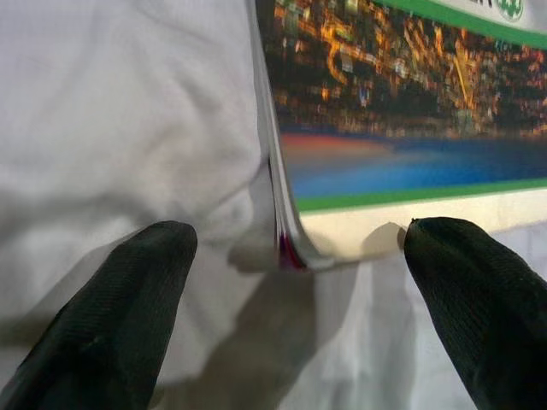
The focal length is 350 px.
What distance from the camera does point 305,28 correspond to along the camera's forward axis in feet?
0.374

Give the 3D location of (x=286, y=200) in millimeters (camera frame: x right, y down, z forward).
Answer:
(3, -2, 103)

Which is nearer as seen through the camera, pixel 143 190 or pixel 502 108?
pixel 143 190

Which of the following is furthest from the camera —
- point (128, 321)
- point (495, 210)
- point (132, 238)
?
point (495, 210)

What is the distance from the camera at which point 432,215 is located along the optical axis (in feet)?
0.412

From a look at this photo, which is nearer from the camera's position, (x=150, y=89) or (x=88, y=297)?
(x=88, y=297)

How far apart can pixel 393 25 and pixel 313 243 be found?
94mm

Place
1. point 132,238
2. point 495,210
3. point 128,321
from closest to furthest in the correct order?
point 128,321 → point 132,238 → point 495,210

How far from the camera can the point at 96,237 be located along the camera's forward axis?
0.086 metres

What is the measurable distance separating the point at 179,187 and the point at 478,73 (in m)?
0.147

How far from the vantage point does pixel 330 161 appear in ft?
0.363

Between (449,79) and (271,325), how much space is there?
12.6cm

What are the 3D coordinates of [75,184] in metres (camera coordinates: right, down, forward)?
(-0.049, -0.005, 0.084)

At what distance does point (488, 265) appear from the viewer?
6.8 centimetres

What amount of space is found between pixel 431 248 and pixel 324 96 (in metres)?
0.059

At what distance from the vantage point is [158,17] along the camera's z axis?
0.097 metres

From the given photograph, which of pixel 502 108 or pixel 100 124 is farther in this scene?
pixel 502 108

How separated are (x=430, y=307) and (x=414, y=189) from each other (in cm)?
4.9

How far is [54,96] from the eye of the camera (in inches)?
3.27

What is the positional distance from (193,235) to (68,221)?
0.031 metres

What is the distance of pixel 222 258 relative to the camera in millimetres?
104

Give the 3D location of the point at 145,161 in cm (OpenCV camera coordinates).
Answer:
(-3.6, -1.2, 9.3)

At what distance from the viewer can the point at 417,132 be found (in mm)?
132
